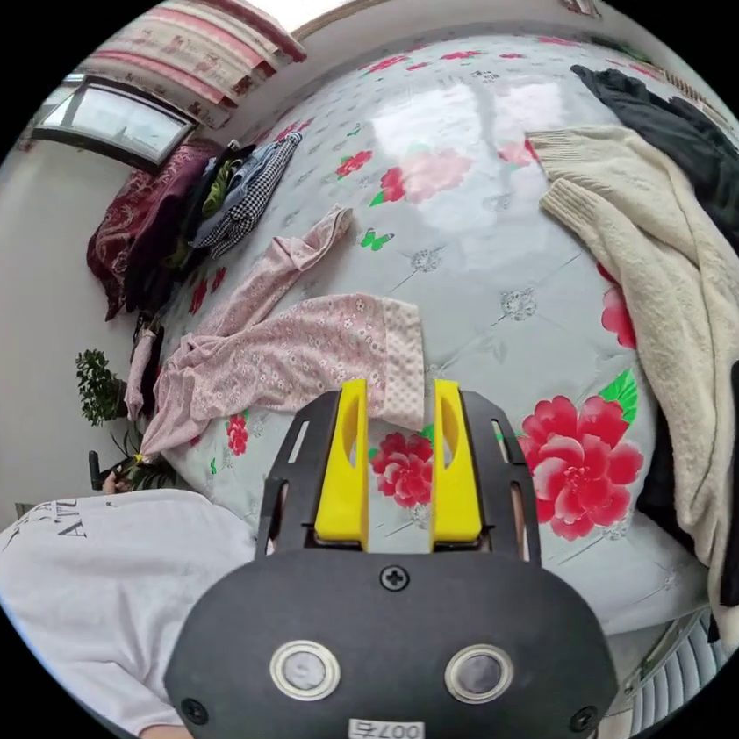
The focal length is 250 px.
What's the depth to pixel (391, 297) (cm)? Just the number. 27.0
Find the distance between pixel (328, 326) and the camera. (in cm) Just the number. 29.7
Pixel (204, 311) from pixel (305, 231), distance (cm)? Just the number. 41.7
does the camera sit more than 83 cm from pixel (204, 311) nope
